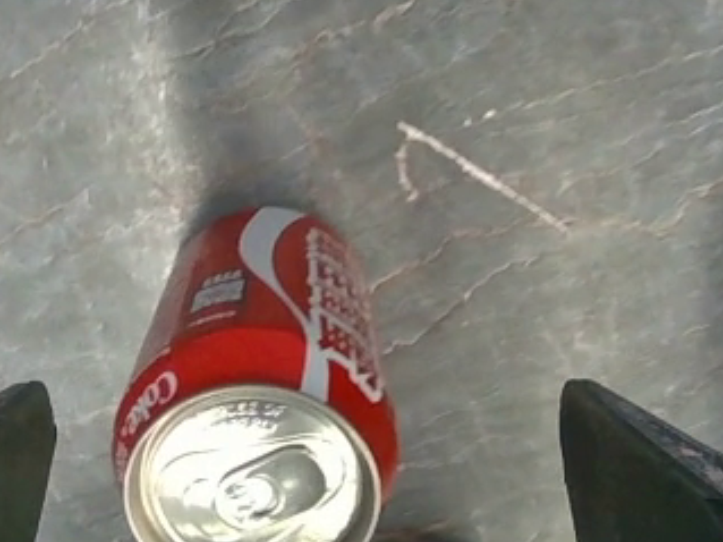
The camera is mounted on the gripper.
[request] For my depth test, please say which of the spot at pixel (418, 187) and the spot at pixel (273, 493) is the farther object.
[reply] The spot at pixel (418, 187).
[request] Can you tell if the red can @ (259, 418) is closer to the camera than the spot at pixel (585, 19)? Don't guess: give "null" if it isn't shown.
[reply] Yes.
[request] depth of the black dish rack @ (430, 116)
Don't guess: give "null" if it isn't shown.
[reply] null
